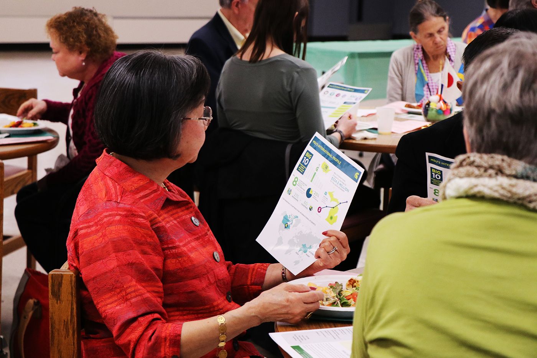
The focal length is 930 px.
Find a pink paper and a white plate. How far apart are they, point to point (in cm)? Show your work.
Pink paper: at (407, 126), depth ~ 357.3 cm
White plate: at (325, 282), depth ~ 212.5 cm
Gap in the image plane ~ 59.9 cm
Depth gap = 357.3 - 212.5 = 144.8 cm
Distance = sqrt(gap in the image plane**2 + depth gap**2) = sqrt(59.9**2 + 144.8**2) = 156.7 cm
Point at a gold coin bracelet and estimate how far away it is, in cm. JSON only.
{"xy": [221, 337], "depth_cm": 186.4}
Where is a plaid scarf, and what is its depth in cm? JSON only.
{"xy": [425, 73], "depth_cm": 435.4}
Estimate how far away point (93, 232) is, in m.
1.831
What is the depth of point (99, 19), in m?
3.523
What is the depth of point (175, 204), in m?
2.018
